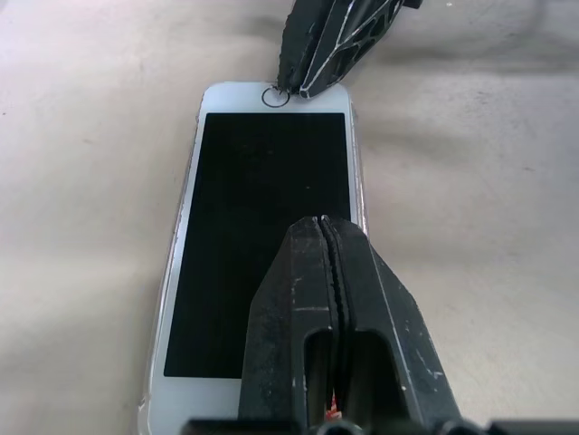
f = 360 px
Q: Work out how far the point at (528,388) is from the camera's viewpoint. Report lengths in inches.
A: It's about 3.9 in away.
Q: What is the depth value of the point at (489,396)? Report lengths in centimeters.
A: Depth: 9.9 cm.
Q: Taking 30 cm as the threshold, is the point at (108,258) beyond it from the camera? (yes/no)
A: No.
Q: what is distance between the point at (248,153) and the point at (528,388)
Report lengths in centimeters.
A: Looks like 11.1 cm.
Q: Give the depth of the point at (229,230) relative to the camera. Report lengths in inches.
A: Roughly 4.5 in from the viewpoint.
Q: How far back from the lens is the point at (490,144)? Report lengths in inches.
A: Close to 5.3 in.
